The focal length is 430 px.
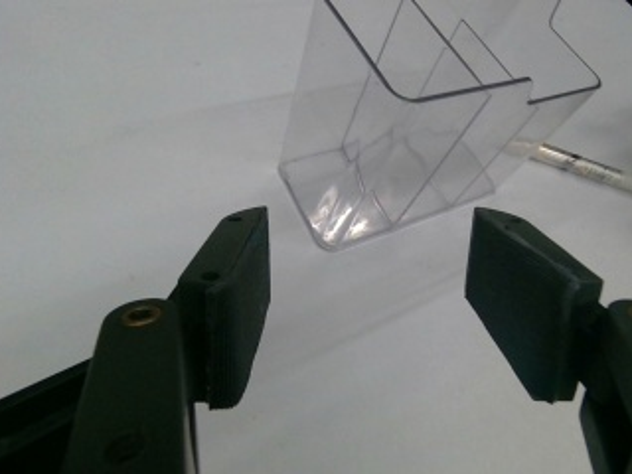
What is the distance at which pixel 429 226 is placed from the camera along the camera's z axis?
23.8 cm

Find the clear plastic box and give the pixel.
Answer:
(417, 127)

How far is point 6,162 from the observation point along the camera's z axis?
0.20 meters

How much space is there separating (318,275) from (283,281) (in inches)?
0.69

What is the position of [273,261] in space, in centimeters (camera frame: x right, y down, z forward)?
(-2.0, 1.2, 20.6)

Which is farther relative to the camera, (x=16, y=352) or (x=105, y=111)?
(x=105, y=111)

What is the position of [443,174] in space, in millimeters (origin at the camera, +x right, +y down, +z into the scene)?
(59, -29, 194)

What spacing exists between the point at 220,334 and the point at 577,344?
64 mm

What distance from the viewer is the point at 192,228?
0.673 ft

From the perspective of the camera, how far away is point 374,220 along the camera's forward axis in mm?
206

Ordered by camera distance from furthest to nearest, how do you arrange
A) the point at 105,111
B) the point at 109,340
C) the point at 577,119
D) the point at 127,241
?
the point at 577,119 → the point at 105,111 → the point at 127,241 → the point at 109,340

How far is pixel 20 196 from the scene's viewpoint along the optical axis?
195mm

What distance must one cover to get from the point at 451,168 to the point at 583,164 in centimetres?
15.5

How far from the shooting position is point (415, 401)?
188mm

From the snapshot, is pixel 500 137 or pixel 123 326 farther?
pixel 500 137

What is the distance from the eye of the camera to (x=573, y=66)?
19.2cm

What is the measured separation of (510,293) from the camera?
9.0 cm

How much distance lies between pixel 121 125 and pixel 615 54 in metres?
0.43
